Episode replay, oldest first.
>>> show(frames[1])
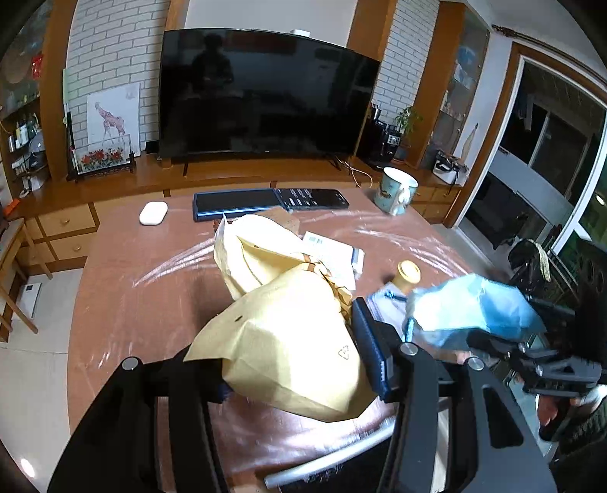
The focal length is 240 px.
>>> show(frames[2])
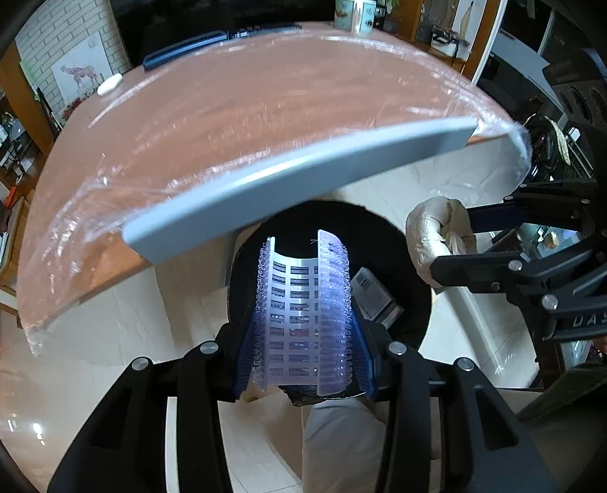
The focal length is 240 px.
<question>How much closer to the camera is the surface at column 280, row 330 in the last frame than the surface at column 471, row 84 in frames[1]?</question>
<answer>55.4 inches</answer>
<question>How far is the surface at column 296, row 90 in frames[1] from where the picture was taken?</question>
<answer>42.7 inches</answer>
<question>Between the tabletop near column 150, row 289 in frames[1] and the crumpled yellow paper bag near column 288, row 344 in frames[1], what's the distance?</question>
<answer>10.3 inches</answer>
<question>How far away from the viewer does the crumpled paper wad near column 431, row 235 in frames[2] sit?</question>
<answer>4.5 inches</answer>
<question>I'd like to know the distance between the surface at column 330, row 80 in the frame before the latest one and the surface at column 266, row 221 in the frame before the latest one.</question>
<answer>53.0 inches</answer>
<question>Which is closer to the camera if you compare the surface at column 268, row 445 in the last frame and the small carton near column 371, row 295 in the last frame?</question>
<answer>the small carton near column 371, row 295 in the last frame</answer>
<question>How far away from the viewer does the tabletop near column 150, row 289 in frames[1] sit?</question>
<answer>9.9 inches</answer>
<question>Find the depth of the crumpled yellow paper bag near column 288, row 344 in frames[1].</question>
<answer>2.9 inches</answer>
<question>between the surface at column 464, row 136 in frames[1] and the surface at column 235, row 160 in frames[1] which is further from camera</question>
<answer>the surface at column 464, row 136 in frames[1]</answer>
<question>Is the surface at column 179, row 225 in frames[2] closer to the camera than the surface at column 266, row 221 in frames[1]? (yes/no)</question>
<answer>yes</answer>
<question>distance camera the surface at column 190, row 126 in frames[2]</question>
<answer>6.5 inches</answer>
